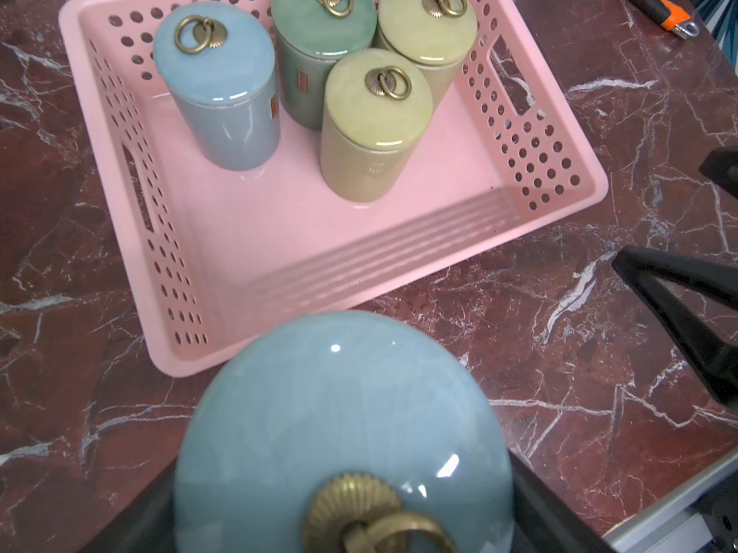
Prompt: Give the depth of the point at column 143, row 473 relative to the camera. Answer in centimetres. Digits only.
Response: 22.1

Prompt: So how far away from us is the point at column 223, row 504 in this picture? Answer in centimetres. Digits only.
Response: 5.9

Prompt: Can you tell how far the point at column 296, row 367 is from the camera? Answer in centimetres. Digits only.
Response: 6.8

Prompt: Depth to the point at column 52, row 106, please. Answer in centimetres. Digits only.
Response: 25.6

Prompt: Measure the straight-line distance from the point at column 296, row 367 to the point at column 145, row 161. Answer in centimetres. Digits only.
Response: 25.1

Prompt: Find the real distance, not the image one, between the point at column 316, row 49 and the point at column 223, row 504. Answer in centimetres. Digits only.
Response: 25.6

